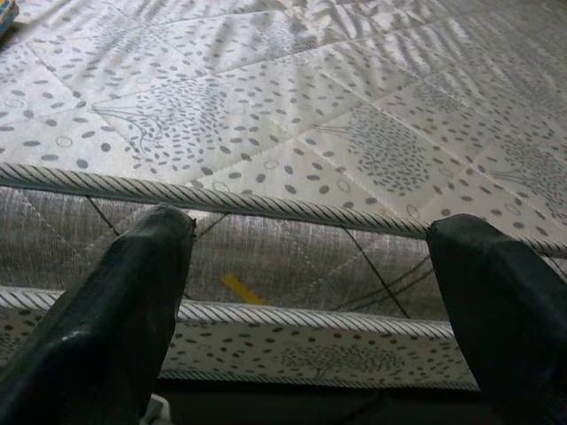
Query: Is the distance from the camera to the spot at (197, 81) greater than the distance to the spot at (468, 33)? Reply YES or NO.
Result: NO
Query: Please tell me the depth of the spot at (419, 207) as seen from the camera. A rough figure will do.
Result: 25 cm
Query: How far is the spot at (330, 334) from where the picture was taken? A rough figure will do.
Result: 26 cm
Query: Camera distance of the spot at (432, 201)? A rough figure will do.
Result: 25 cm
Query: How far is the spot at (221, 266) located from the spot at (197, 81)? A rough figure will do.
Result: 17 cm
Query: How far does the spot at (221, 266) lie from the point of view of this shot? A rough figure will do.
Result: 22 cm
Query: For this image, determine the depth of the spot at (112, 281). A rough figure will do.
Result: 6 cm
